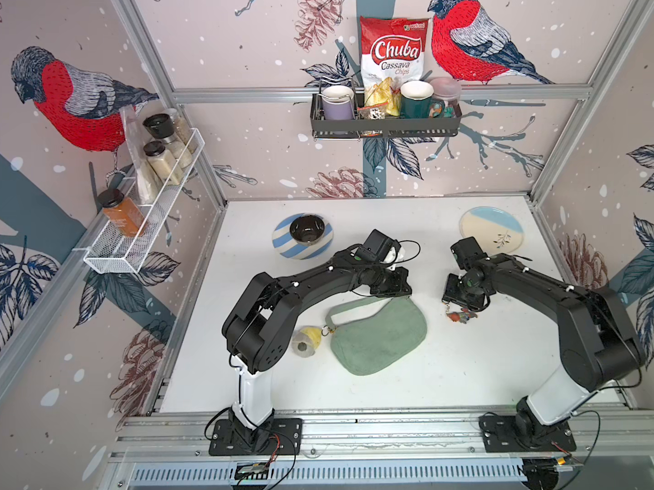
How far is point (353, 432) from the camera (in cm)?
75.7
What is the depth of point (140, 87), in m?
0.86
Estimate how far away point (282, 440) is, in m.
0.73
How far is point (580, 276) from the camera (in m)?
1.04
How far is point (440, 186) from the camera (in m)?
1.25
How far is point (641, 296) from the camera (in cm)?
81.5
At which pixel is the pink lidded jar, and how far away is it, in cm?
(447, 90), 85.9 cm
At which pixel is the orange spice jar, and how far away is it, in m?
(116, 206), 0.660 m
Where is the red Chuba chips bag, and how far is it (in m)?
(394, 48), 0.796 m
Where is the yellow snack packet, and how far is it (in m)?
(387, 90), 0.845 m
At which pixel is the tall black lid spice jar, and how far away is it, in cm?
(162, 127), 79.4 cm
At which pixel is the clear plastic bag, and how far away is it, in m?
(135, 113), 0.840 m
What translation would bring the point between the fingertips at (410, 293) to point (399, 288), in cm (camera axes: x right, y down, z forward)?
-4.1, -3.2, -10.0
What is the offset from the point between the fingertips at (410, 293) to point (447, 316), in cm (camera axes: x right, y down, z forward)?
11.1, 7.2, 3.6
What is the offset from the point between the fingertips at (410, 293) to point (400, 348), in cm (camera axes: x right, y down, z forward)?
-2.8, 14.1, -1.9
